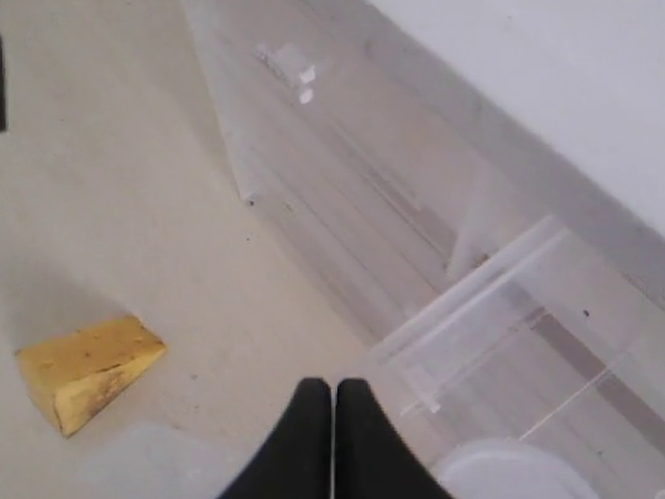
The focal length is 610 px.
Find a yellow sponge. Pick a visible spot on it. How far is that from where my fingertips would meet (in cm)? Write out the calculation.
Where the fingertips would meet: pixel (336, 420), depth ~ 12.0 cm
Yellow sponge: pixel (76, 372), depth ~ 31.3 cm
Forward = object depth - fingertip depth = 31.3 - 12.0 = 19.3 cm
Right of the fingertips ~ -13.4 cm
Down from the fingertips ~ 2.6 cm
Total distance = sqrt(forward**2 + right**2 + down**2) = sqrt(19.3**2 + (-13.4)**2 + 2.6**2) = 23.6 cm
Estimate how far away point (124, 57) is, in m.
0.476
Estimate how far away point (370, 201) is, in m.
0.238
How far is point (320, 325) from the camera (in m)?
0.358
